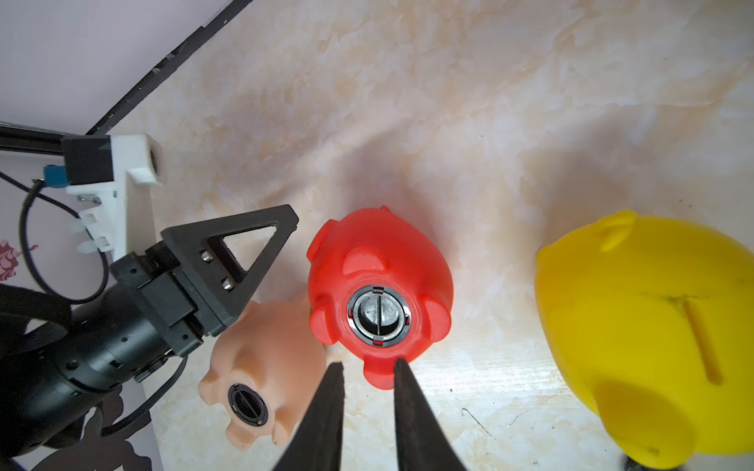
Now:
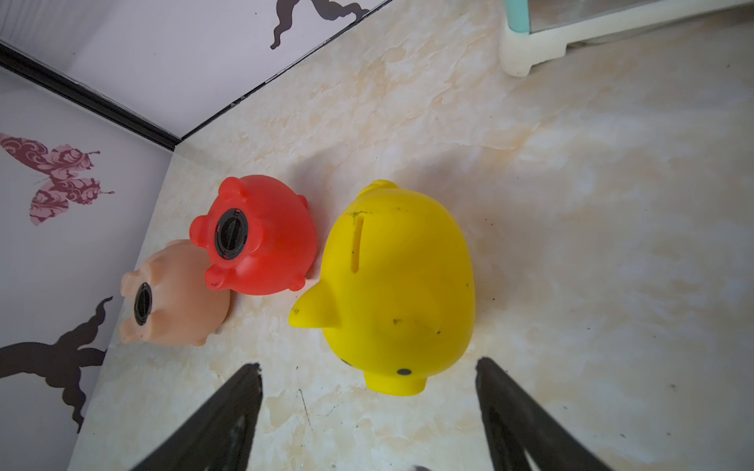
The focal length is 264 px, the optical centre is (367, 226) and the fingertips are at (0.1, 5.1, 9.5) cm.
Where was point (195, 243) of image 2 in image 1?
[326, 340]
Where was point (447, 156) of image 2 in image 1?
[602, 123]
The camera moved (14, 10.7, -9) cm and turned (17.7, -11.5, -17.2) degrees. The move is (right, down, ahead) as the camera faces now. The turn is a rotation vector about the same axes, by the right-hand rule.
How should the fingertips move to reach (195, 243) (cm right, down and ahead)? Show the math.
In image 1: (326, 340)
Lens distortion: small
With the camera's turn undone = (326, 340) rotated by (-17.7, 11.5, 17.2) degrees = (325, 436)
Disparity in y = 436 − 243 = 193 px
Pixels from centre = 436 − 226 = 210 px
Depth = (focal length × move down − pixels from centre × move ahead) / disparity = (264 × 10.7 − 210 × (-9)) / 193 = (2824.8 − (-1890)) / 193 = 4714.8 / 193 = 24.4 cm
Right of the camera = (x − centre x) × depth / focal length = (195 − 367) × 24.4 / 264 = -15.9 cm
Down from the camera = (y − centre y) × depth / focal length = (243 − 226) × 24.4 / 264 = 1.6 cm
From the fingertips = (right, down, depth) − fingertips = (-15.9, 1.6, 24.4) − (0.1, 5.1, 9.5) = (-16.0, -3.5, 14.9) cm
Between the fingers? no
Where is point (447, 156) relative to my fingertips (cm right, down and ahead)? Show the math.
In image 1: (602, 123)
Lens distortion: small
With the camera's turn undone = (602, 123) rotated by (-17.7, 11.5, 17.2) degrees = (721, 291)
Disparity in x = 721 − 447 = 274 px
Pixels from centre = 721 − 367 = 354 px
Depth = (focal length × move right − pixels from centre × move ahead) / disparity = (264 × 14 − 354 × (-9)) / 274 = (3696 − (-3186)) / 274 = 6882 / 274 = 25.1 cm
Right of the camera ≈ 7.6 cm
Down from the camera ≈ -6.3 cm
From the fingertips = (right, down, depth) − fingertips = (7.6, -6.3, 25.1) − (0.1, 5.1, 9.5) = (7.5, -11.4, 15.6) cm
Between the fingers? no
